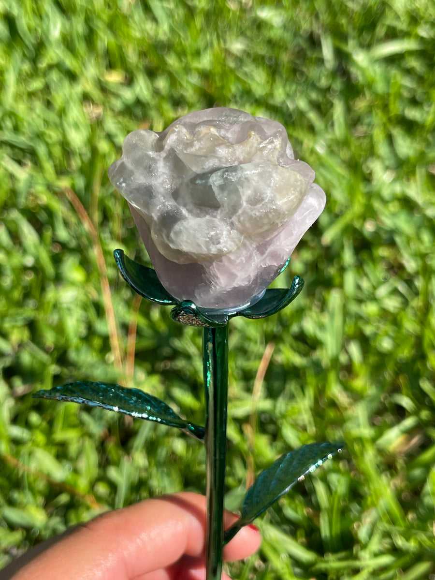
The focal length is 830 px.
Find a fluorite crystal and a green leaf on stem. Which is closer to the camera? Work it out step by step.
Fluorite crystal: at (218, 203), depth ~ 17.8 cm
Green leaf on stem: at (121, 402), depth ~ 19.9 cm
Compare the depths: 17.8 < 19.9
Closer to the camera: fluorite crystal
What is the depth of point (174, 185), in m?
0.182
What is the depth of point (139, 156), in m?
0.185
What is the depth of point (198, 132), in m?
0.185
